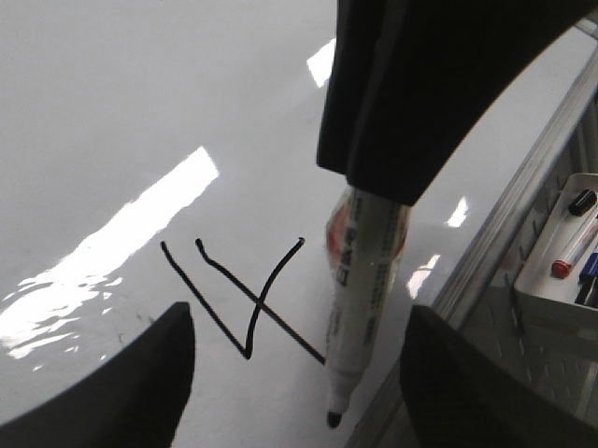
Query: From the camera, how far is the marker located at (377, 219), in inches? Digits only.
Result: 5
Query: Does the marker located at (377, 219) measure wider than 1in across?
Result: No
